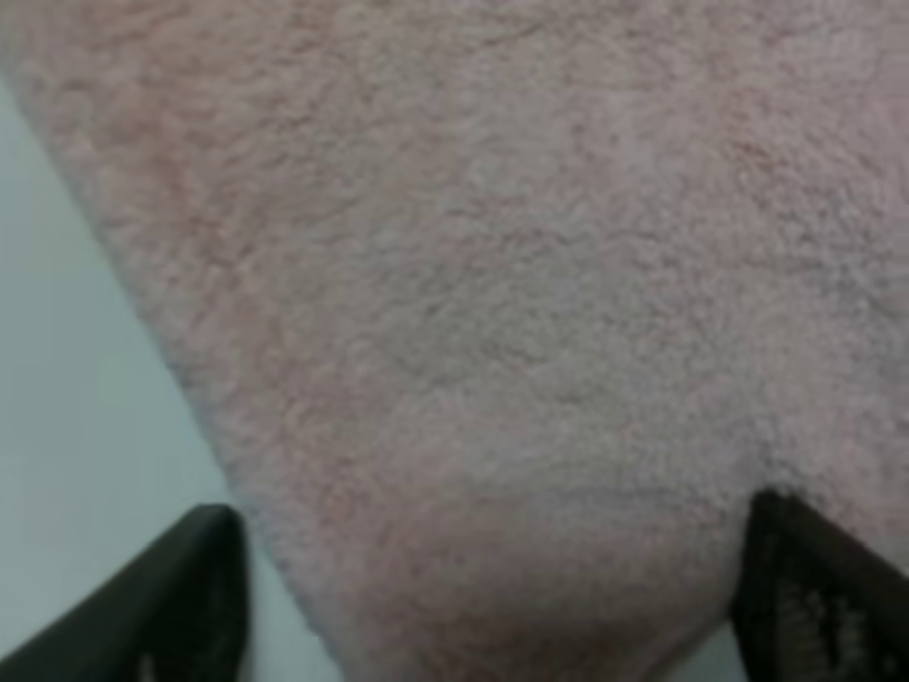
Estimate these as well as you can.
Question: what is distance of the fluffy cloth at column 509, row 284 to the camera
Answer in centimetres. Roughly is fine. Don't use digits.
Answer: Ten centimetres

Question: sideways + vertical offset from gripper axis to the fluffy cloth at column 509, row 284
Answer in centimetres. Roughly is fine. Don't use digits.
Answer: Zero centimetres to the right, then four centimetres up

